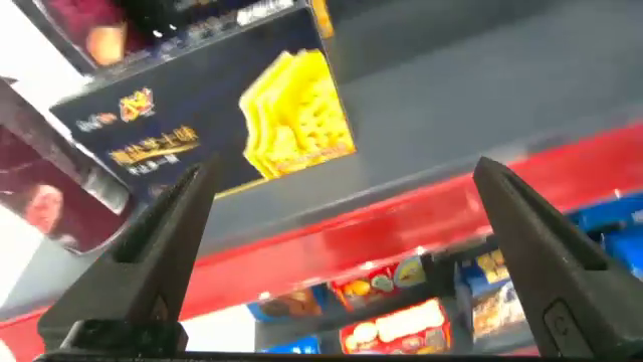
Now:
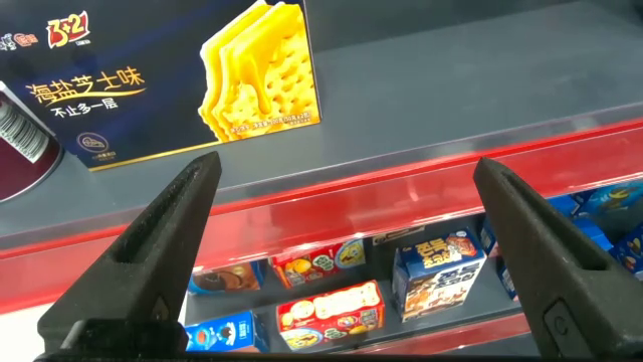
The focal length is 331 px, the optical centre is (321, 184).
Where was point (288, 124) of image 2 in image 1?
[326, 156]
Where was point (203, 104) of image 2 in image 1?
[247, 148]
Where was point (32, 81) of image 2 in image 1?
[112, 149]
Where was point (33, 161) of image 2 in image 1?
[117, 212]
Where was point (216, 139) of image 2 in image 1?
[262, 177]
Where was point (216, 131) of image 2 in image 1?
[262, 170]
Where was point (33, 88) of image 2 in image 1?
[114, 155]
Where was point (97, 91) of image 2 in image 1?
[162, 150]
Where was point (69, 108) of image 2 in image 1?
[142, 167]
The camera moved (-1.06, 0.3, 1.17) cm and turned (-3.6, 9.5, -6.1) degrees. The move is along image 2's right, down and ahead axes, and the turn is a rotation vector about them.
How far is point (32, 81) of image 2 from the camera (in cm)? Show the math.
In image 1: (112, 149)
Lens distortion: small
With the camera's turn undone = (112, 149) rotated by (3.6, -9.5, 6.1) degrees = (29, 93)
Disparity in y = 93 − 81 = 12 px
Pixels from centre = 93 − 184 = -91 px
Depth = (focal length × move down − pixels from centre × move ahead) / disparity = (331 × 0.3 − (-91) × 1.17) / 12 = (99.3 − (-106.47)) / 12 = 205.77 / 12 = 17.1 cm
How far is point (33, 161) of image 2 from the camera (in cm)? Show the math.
In image 1: (117, 212)
Lens distortion: small
With the camera's turn undone = (117, 212) rotated by (3.6, -9.5, 6.1) degrees = (31, 166)
Disparity in y = 166 − 161 = 5 px, too small to triangulate
Depth by eye ≈ 20.7 cm
